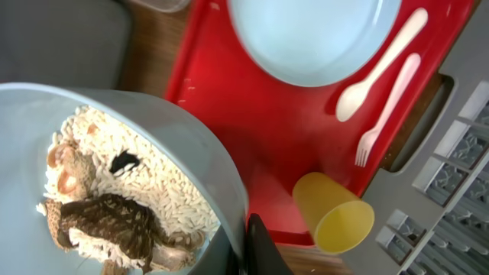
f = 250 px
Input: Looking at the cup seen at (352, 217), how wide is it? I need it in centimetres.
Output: Roughly 7 cm.
